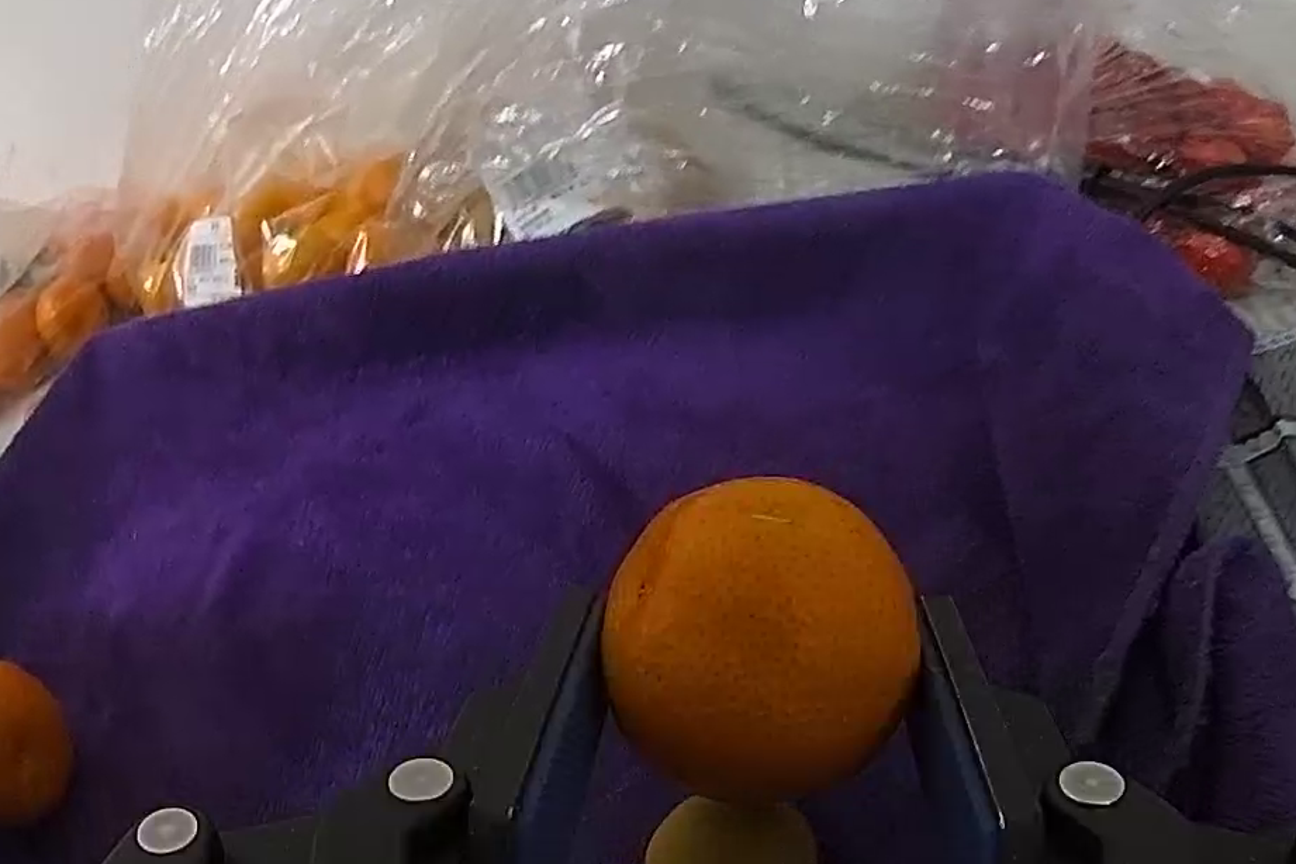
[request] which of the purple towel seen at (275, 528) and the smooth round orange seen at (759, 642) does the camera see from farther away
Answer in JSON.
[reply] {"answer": "purple towel"}
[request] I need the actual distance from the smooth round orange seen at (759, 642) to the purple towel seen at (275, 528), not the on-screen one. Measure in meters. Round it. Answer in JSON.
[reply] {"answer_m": 0.17}
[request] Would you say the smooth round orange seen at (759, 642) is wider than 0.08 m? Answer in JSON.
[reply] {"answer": false}
